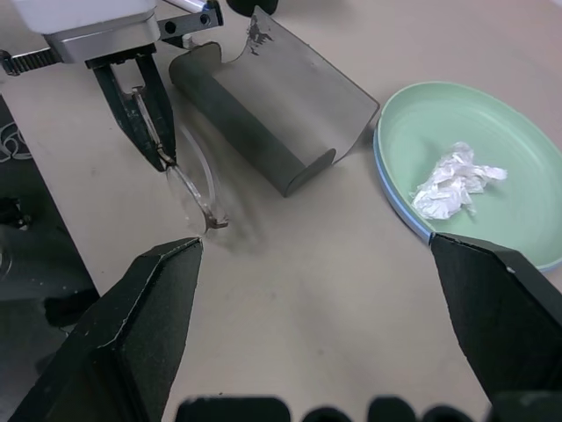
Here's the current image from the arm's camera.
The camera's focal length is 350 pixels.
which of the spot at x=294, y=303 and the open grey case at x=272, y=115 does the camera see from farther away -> the open grey case at x=272, y=115
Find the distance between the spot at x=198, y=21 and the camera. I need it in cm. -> about 21.6 cm
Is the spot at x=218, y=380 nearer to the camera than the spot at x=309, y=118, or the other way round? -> the spot at x=218, y=380
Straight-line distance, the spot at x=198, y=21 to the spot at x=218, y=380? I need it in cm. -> about 21.7 cm
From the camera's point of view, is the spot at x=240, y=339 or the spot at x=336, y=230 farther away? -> the spot at x=336, y=230
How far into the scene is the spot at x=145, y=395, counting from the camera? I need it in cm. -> about 6.5 cm
